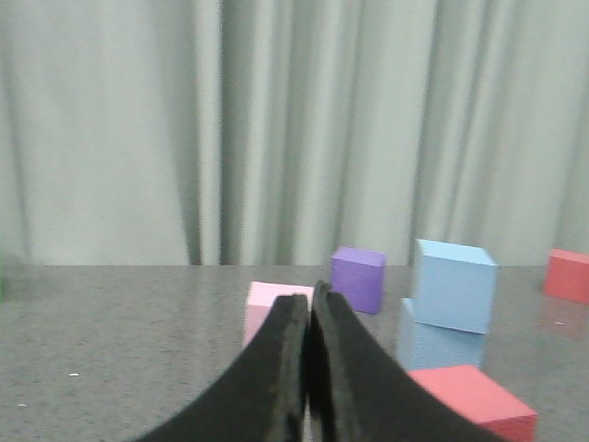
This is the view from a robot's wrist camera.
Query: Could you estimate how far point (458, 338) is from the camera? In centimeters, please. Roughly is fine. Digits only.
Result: 44
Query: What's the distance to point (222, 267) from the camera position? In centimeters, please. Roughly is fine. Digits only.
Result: 72
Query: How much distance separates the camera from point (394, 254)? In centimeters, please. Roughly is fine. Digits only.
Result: 82
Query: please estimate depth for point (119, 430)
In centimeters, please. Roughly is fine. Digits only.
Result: 36
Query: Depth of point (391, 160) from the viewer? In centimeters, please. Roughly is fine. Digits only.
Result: 79
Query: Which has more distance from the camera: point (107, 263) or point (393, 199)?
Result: point (393, 199)
